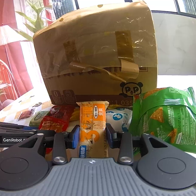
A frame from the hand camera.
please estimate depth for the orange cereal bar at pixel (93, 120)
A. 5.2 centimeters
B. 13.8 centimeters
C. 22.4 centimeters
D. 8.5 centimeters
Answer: B.
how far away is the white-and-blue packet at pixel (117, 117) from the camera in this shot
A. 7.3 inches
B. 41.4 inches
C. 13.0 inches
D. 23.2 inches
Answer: A.
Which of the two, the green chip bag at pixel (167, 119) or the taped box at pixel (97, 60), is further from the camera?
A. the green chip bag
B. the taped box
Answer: B.
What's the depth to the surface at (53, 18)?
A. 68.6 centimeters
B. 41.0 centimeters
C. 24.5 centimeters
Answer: A.
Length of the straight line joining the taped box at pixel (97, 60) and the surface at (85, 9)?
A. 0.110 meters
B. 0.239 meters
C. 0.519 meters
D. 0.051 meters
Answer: A.
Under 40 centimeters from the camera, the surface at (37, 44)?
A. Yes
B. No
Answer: A.
